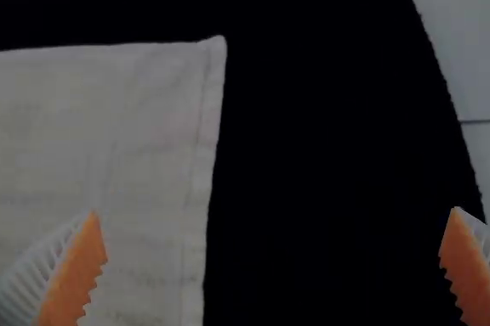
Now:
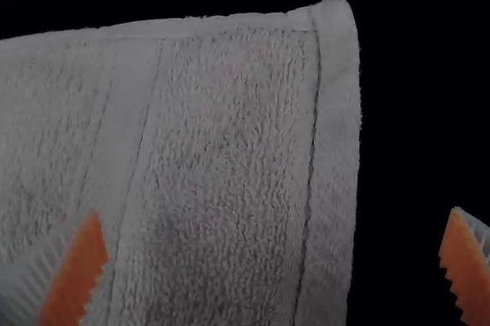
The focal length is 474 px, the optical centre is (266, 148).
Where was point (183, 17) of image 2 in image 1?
[150, 42]
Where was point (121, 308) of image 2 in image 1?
[117, 156]
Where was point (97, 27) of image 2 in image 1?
[107, 44]
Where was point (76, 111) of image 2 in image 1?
[98, 79]
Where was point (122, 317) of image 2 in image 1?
[117, 160]
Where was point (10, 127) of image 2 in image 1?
[60, 87]
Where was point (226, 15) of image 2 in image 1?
[170, 42]
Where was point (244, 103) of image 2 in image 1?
[176, 77]
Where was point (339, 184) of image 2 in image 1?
[214, 105]
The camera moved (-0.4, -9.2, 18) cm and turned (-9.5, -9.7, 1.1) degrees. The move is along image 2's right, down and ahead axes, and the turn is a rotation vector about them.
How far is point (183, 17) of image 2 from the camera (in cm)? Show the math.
Same point in image 1: (150, 42)
Lens distortion: too large to triangulate
Estimated depth ≈ 16.6 cm
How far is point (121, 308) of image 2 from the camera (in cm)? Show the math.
Same point in image 1: (117, 156)
Lens distortion: too large to triangulate
Estimated depth ≈ 12.9 cm
